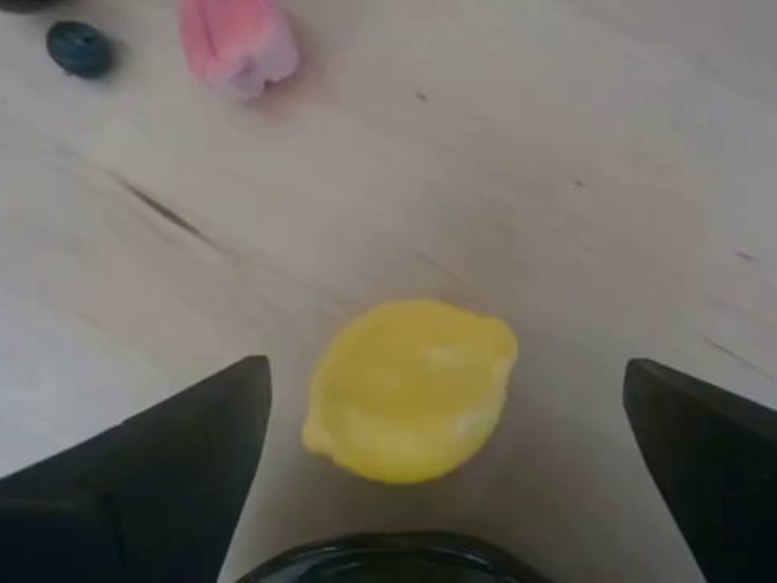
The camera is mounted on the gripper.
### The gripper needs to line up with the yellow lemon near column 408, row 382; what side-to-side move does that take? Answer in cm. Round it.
1 centimetre left

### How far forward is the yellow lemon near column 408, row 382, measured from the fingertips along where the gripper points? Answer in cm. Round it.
roughly 1 centimetre

